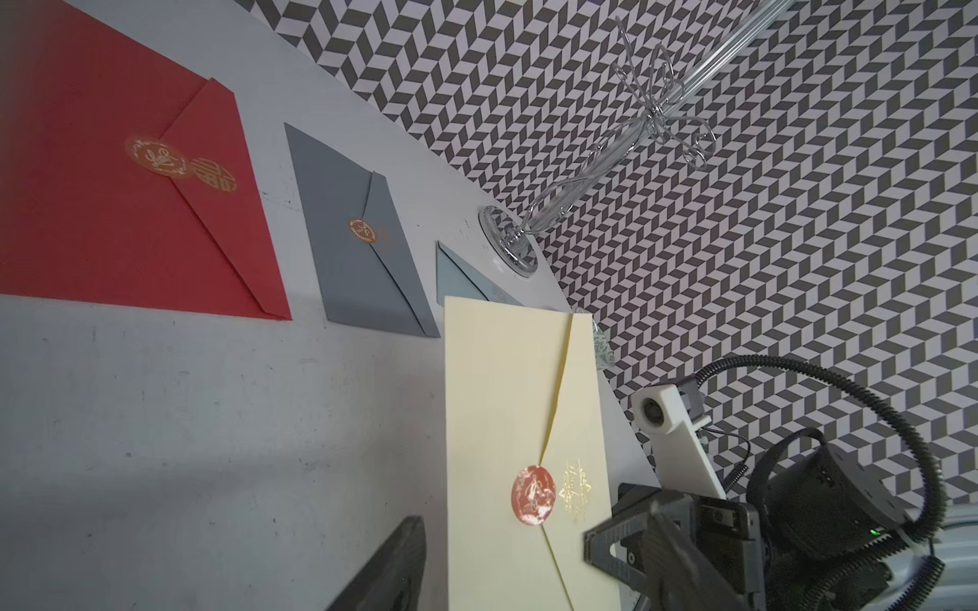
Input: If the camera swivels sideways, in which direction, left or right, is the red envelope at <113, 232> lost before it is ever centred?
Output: right
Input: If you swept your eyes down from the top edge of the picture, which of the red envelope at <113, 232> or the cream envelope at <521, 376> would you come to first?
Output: the red envelope
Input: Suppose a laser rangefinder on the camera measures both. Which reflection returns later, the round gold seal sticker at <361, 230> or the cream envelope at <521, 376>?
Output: the round gold seal sticker
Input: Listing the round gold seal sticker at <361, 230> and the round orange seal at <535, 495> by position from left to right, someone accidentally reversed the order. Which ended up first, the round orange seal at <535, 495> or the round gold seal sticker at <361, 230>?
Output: the round orange seal
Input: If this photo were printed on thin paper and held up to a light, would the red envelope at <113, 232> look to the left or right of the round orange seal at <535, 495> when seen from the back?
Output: right
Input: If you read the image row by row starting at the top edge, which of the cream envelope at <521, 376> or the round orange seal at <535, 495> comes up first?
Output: the cream envelope
